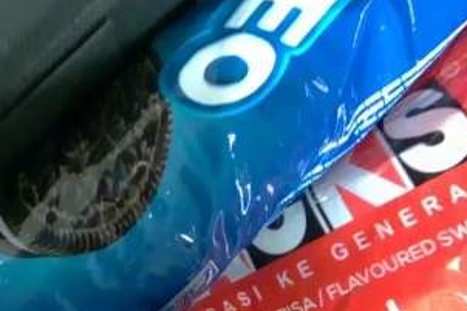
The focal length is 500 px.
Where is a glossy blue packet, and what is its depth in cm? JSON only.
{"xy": [101, 235], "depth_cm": 7.8}
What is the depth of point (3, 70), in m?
0.08
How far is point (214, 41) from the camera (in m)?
0.09
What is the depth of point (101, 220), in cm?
7.9
